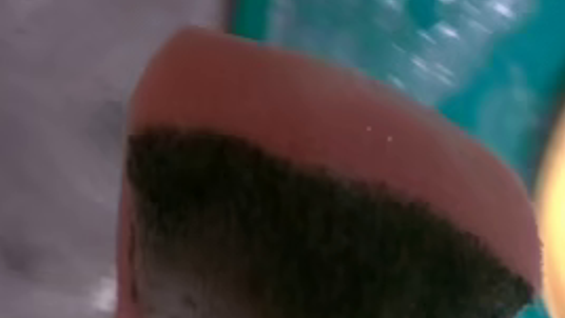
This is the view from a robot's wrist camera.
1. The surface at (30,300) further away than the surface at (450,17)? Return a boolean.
True
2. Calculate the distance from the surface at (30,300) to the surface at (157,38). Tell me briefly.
Going straight from the surface at (30,300) to the surface at (157,38) covers 12.2 centimeters.
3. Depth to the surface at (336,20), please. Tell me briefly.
The camera sees the surface at (336,20) at a depth of 23.4 centimeters.
